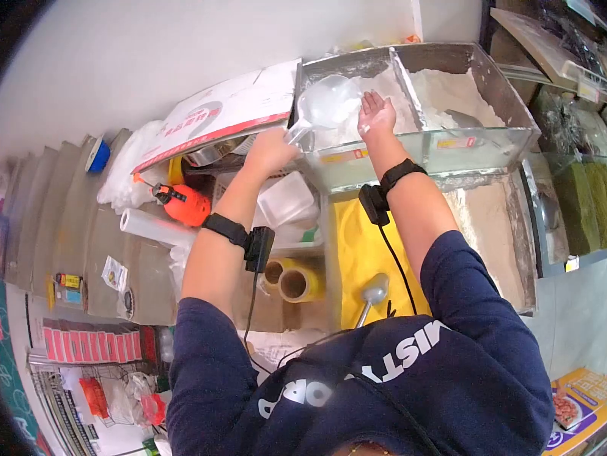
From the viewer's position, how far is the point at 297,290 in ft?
1.971

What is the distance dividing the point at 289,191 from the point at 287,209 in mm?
65

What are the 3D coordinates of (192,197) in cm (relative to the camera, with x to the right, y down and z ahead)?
(-43.5, -12.0, 83.3)

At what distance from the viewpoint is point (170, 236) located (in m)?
0.848

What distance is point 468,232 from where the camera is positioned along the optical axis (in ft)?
1.930

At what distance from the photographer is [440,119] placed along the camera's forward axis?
0.528 meters

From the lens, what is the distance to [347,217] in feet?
2.306

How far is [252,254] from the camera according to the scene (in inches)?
13.03

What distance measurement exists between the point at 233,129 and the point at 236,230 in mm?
356

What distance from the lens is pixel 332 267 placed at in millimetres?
633

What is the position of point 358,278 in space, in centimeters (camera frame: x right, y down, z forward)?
(15.5, 14.3, 64.4)

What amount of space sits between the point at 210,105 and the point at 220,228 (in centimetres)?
61.5

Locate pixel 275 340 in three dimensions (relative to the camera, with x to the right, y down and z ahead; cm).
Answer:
(-16.7, 63.3, 120.9)

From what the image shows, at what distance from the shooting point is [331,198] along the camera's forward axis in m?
0.686

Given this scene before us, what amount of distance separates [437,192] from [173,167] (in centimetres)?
83.7

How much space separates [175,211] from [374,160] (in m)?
0.756

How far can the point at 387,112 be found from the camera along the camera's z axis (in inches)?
14.43
